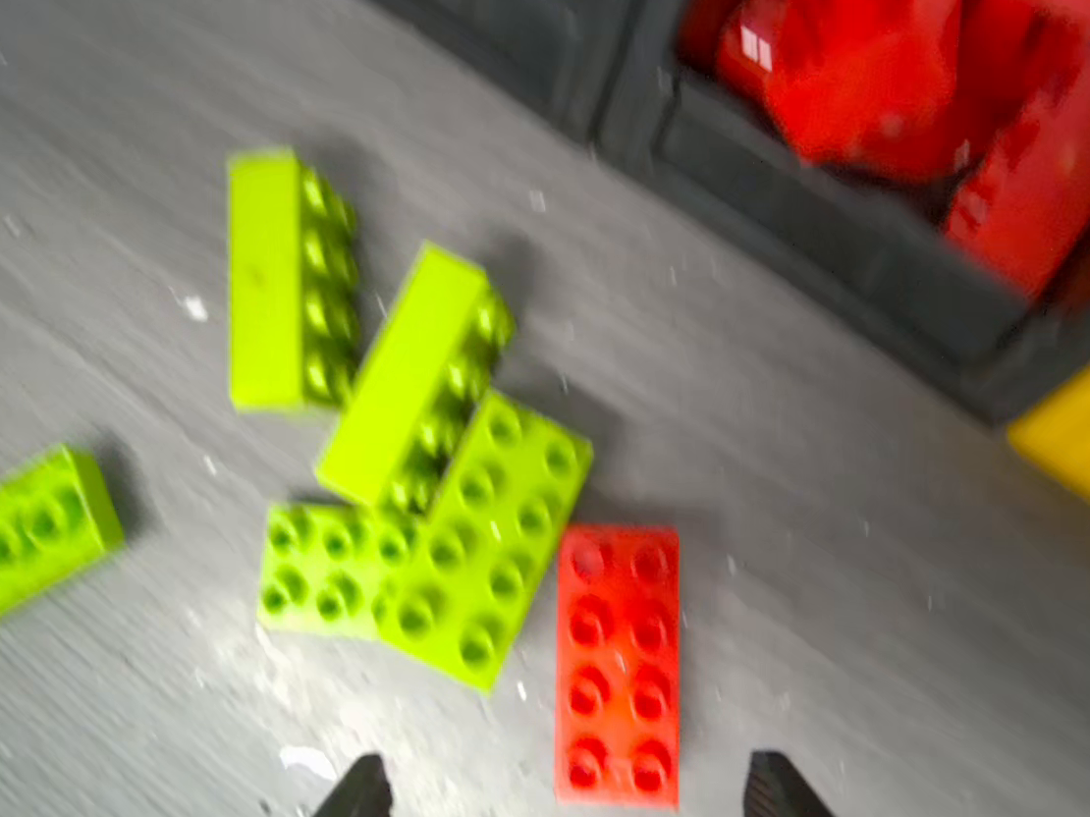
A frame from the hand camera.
**Question:** Set the gripper width for the red lego at pixel column 618, row 630: how wide is it?
**Answer:** 31 millimetres.

**Question:** Let me know the depth of the red lego at pixel column 618, row 630.
**Answer:** 169 millimetres.

